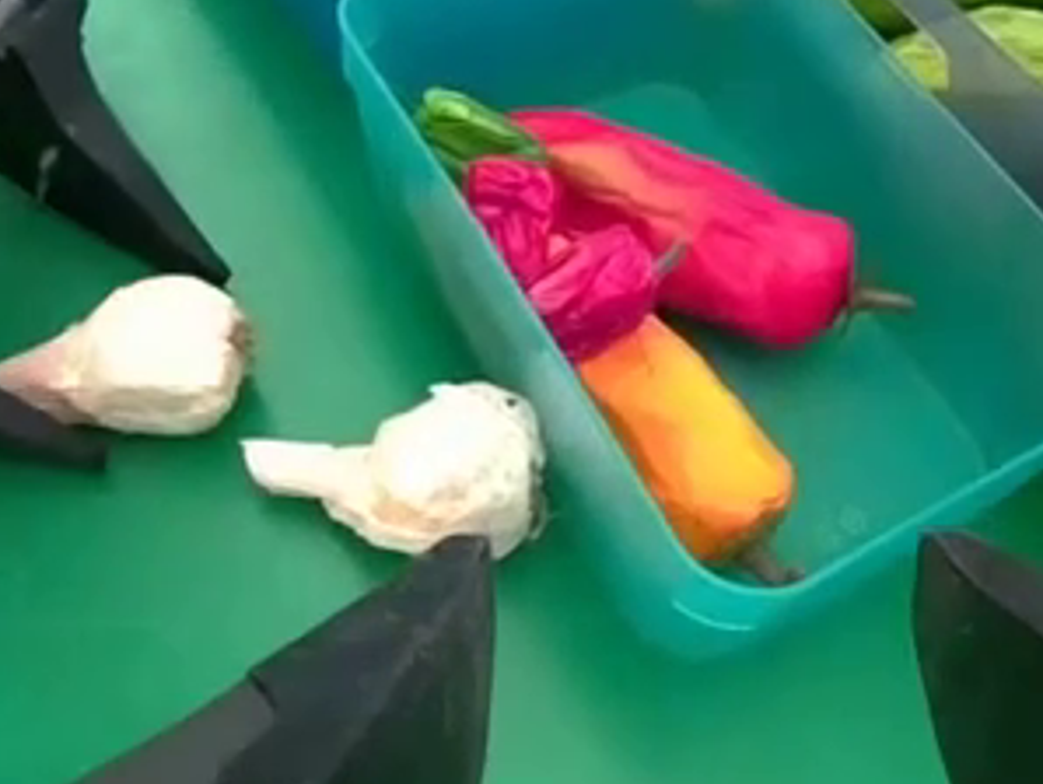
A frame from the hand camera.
The garlic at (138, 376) would vanish from the frame earliest under a pan in which direction, left or right?
(A) left
(B) right
(B) right
Suppose the garlic gets bumped rightward in the photo. Does that move it toward the centre?
(A) no
(B) yes
(B) yes
If this photo were cropped to just its right half, would most of the teal basket at (925, 411) survive the crop?
(A) yes
(B) no
(A) yes
